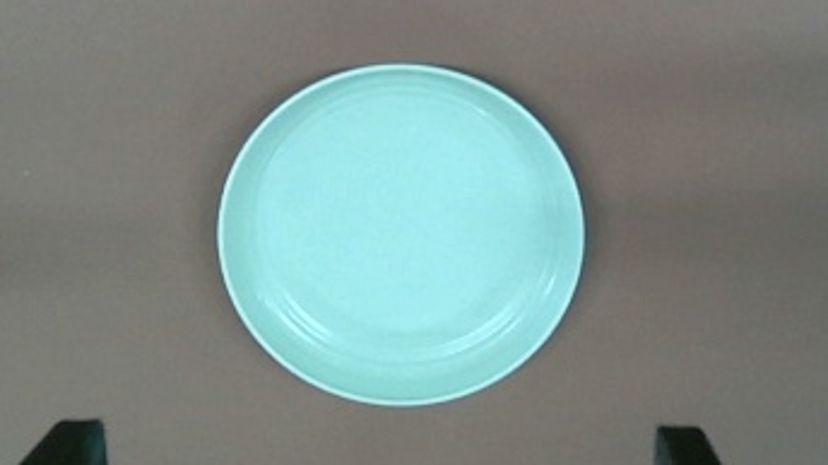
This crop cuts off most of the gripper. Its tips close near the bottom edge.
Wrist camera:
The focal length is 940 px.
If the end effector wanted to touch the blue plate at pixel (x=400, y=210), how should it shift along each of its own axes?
1.4 cm to the left, 3.9 cm down and 35.7 cm forward
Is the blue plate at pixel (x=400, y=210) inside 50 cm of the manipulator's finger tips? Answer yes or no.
yes
